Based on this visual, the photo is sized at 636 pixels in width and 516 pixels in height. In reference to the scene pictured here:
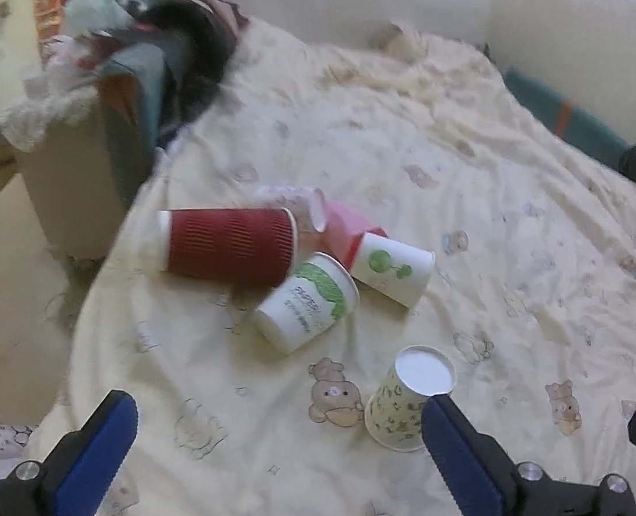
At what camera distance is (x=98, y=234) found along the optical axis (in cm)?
84.9

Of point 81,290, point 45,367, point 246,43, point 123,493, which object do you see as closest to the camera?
point 123,493

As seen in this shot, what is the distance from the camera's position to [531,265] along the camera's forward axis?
0.497 m

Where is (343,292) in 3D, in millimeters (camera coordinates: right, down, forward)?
(24, 32, 330)

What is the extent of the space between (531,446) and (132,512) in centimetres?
36.6

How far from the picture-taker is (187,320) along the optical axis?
0.313 meters

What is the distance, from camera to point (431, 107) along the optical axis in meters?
1.027

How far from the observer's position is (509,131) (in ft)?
2.975

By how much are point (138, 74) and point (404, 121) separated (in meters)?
0.661

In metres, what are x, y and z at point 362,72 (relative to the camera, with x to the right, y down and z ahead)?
(0.174, -0.677, 1.168)

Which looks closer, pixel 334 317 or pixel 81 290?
pixel 334 317

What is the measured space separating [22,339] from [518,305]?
119.7 centimetres

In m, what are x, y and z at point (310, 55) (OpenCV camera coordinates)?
(-0.009, -0.744, 1.157)

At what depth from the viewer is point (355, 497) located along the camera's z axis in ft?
0.725

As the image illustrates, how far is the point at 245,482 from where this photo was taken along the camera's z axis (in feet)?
0.713

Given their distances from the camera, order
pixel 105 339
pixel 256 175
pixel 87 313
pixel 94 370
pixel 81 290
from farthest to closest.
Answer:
pixel 81 290 > pixel 256 175 > pixel 87 313 > pixel 105 339 > pixel 94 370

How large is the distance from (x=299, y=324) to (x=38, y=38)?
3.787 m

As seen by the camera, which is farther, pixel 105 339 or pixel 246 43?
pixel 246 43

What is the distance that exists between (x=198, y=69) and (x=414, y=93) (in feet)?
2.367

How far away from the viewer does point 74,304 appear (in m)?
0.883

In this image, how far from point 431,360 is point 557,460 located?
20.6cm

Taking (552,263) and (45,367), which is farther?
(45,367)

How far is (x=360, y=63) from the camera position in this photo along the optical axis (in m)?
1.222
